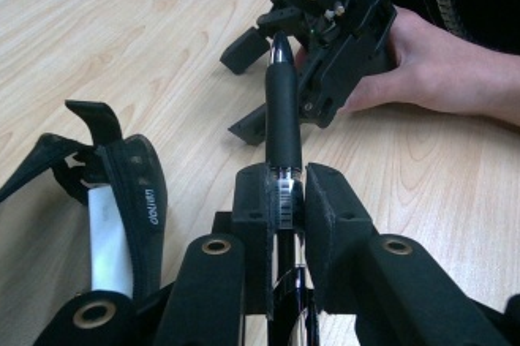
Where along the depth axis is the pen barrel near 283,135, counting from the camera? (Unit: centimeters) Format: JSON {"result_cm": 11.1}
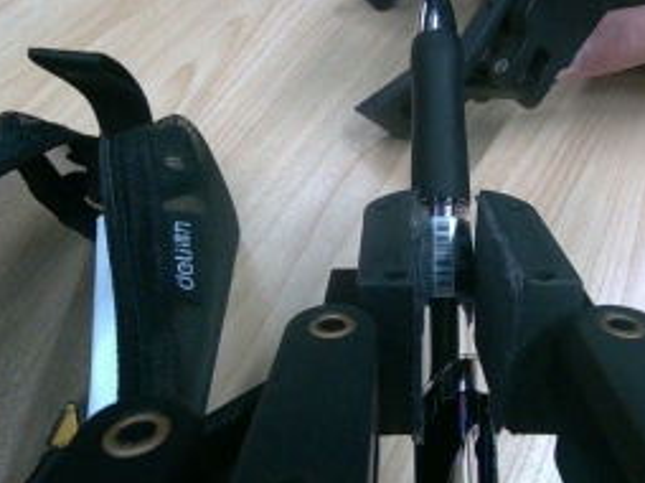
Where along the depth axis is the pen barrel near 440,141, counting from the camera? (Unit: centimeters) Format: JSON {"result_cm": 11.0}
